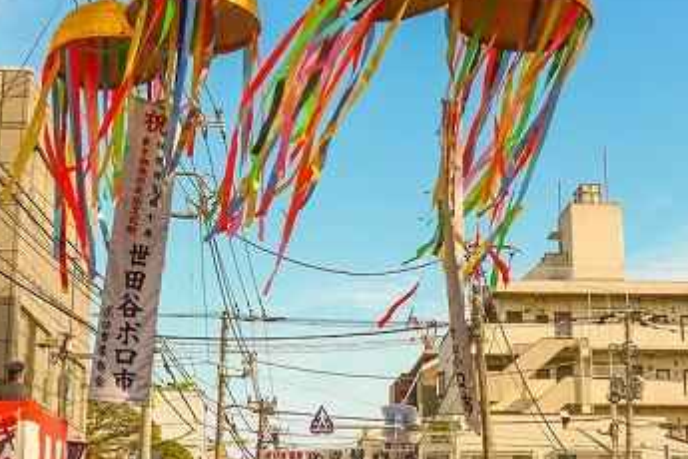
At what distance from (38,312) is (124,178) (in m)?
21.4

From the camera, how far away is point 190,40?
874 cm

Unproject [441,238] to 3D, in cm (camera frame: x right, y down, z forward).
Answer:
(76, 7, 950)

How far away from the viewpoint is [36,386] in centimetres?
2919

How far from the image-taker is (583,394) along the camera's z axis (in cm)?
5372

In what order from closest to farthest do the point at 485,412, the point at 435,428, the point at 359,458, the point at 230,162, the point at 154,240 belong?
the point at 230,162
the point at 154,240
the point at 485,412
the point at 359,458
the point at 435,428

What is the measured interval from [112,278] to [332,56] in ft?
8.85

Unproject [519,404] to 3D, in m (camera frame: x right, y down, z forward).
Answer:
(7.99, 7.96, 55.39)

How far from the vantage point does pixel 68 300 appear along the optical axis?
3223cm

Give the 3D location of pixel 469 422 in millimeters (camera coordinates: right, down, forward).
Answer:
(1316, 2021, 12730)

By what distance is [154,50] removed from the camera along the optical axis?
29.4 feet

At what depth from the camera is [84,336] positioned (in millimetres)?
35409

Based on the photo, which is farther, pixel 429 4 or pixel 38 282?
pixel 38 282

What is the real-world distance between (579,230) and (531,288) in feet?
15.5

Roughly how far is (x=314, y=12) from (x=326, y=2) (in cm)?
12

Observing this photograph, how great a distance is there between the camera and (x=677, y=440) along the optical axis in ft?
161

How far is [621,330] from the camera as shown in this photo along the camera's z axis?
55.9 m

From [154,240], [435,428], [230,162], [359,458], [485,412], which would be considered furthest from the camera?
[435,428]

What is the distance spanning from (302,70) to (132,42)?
1.56 m

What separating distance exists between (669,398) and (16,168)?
50325 millimetres

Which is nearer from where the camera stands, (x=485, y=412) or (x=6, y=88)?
(x=485, y=412)

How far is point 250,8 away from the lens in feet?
29.0
